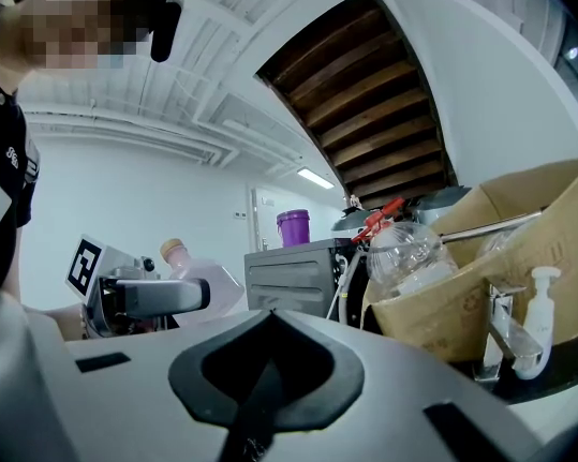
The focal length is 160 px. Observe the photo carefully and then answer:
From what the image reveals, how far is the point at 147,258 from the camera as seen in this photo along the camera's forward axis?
0.539 ft

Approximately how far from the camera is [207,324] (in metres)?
0.075

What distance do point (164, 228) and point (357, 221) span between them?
6.552 feet

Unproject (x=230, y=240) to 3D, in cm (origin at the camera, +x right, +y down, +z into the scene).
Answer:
(-82.8, 13.7, 218.1)

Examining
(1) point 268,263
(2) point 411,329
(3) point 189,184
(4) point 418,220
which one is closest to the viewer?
(2) point 411,329

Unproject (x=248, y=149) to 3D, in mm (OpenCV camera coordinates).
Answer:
(-617, -1270, 2301)

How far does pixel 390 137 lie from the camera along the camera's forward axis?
4.751ft

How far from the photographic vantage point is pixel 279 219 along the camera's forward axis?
0.787 metres

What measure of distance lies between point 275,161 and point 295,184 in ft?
2.888

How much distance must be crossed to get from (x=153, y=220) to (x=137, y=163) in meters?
0.760

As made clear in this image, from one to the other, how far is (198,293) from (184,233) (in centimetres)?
202.8

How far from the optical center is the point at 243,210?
244.3cm

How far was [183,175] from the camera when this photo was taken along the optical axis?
6.005 feet

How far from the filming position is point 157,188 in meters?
1.555

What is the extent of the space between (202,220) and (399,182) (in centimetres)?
259.3

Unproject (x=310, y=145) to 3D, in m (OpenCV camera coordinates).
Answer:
(0.353, -1.351, 2.379)

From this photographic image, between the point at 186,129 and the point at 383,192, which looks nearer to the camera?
the point at 186,129

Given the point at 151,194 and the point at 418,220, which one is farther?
the point at 151,194

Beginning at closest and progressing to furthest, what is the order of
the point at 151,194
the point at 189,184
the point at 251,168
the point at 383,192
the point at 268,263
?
the point at 268,263, the point at 151,194, the point at 189,184, the point at 383,192, the point at 251,168

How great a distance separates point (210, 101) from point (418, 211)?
221.4cm

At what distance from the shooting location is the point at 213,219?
6.756 feet

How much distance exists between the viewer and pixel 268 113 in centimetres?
159.6

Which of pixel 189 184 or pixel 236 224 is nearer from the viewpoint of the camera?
pixel 189 184
